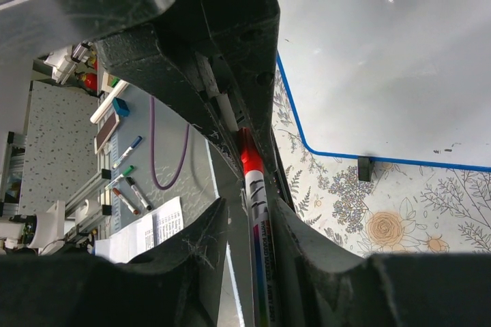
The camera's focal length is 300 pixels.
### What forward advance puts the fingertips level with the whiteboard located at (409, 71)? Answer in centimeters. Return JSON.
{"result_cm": 15.3}

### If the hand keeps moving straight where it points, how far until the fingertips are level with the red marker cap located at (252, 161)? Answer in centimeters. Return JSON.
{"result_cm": 2.7}

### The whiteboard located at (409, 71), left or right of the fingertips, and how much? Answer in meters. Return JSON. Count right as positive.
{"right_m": 0.143}

